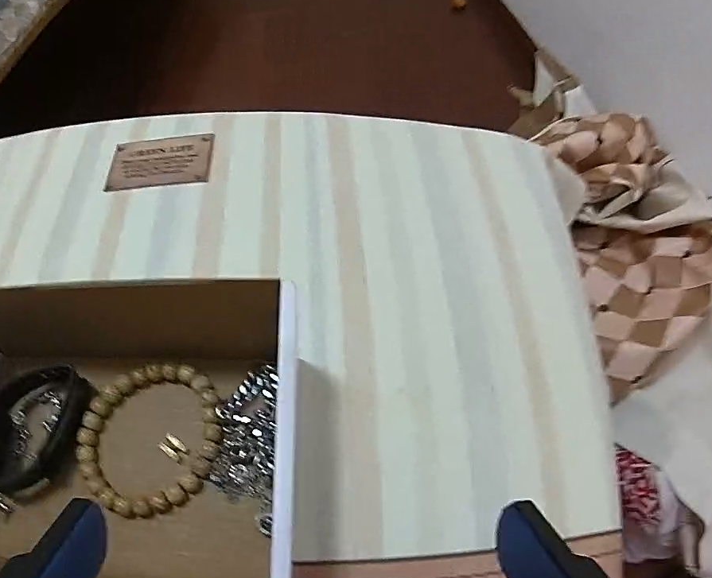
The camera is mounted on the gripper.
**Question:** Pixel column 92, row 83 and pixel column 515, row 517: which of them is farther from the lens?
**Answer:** pixel column 92, row 83

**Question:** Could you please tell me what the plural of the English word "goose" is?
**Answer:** Geese

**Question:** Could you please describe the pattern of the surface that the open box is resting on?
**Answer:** Pale with soft coloured stripes

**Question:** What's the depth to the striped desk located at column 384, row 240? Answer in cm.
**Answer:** 29.0

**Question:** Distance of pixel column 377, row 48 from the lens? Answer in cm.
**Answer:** 123.9

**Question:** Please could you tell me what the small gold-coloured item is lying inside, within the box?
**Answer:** The ring of the beaded bracelet

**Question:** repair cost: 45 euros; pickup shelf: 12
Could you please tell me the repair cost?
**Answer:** 45 euros

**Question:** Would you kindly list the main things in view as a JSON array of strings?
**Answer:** ["open box", "beaded bracelet", "silver chain", "black band", "small gold-coloured item", "small plaque", "striped surface", "checked fabric", "red and white patterned item"]

